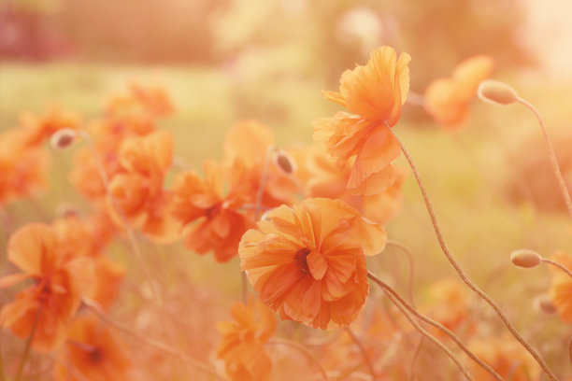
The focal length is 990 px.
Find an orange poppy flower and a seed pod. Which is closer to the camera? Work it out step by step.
Orange poppy flower: pixel (368, 119), depth: about 40.8 cm
Seed pod: pixel (496, 92), depth: about 45.2 cm
Comparison: 40.8 < 45.2
Closer to the camera: orange poppy flower
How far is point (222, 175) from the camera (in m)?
0.488
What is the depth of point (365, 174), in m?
0.402
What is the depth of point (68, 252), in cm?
53.3
